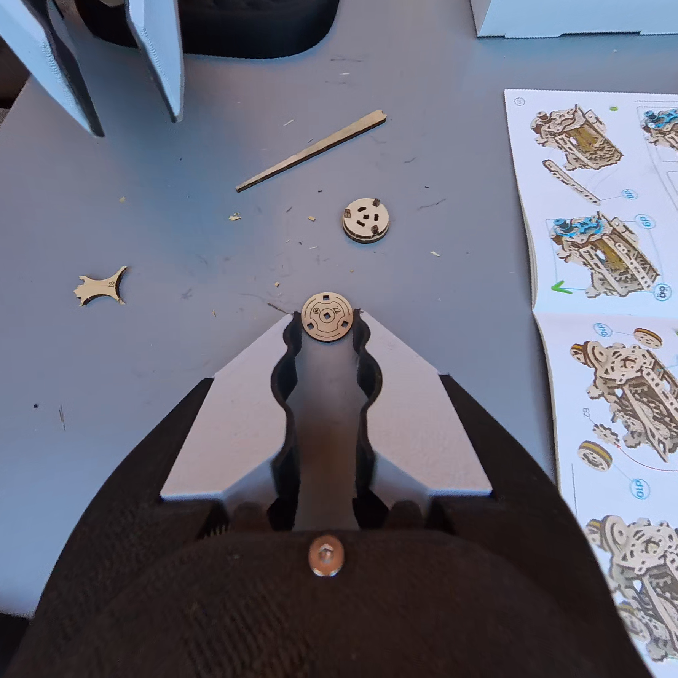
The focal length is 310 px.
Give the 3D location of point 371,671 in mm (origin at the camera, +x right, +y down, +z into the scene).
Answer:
(4, 43, 39)

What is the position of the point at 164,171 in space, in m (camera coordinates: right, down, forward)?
(-0.106, -0.102, 0.184)

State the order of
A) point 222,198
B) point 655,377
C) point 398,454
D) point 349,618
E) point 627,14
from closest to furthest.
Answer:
point 349,618
point 398,454
point 655,377
point 222,198
point 627,14

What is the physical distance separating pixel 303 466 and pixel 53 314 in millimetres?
151

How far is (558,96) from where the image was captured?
0.658 ft

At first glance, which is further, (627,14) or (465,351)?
(627,14)

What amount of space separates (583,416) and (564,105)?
19.3 cm

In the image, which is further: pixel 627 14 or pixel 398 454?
pixel 627 14

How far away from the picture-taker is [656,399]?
140 mm

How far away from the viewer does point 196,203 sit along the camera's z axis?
0.582 ft

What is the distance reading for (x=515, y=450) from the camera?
0.073m

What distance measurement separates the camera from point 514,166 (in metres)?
0.185

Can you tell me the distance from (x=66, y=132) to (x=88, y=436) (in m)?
0.194

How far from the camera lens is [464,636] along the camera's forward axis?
0.042m

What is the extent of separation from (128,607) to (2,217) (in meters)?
0.237

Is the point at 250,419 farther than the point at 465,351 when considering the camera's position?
No

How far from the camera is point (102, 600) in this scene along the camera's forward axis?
1.85 inches

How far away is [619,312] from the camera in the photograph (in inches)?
6.08

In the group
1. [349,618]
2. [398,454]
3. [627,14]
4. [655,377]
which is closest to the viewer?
[349,618]

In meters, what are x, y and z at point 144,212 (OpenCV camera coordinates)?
(-0.113, -0.073, 0.175)

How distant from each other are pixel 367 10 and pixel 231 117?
0.444 ft

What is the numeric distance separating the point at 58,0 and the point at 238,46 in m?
0.158

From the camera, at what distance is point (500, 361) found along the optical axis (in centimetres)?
15.0
